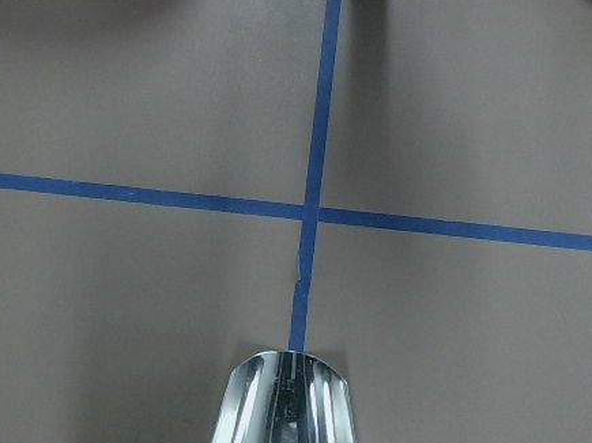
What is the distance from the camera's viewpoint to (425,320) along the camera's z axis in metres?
0.406

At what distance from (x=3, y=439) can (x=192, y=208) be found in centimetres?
18.4

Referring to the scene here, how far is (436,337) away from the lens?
40.4 centimetres

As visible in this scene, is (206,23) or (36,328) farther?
(206,23)

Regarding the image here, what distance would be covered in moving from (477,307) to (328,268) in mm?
99

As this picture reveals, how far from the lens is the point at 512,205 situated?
0.417 metres

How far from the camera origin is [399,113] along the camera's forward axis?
42.4 centimetres

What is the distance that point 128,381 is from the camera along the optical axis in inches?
15.64

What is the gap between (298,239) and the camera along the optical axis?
0.411 m

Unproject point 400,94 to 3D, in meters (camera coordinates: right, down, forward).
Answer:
(0.071, -0.086, 0.425)

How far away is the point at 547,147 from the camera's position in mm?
422

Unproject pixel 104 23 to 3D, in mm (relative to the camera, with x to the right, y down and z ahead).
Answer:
(-131, -135, 428)

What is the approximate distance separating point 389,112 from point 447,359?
0.167 meters

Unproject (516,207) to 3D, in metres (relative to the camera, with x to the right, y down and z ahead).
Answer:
(0.146, -0.010, 0.416)

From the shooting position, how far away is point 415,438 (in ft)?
1.299

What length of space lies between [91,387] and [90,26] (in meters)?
0.240

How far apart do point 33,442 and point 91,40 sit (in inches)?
10.39

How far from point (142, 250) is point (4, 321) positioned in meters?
0.096

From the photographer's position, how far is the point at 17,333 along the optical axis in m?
0.399
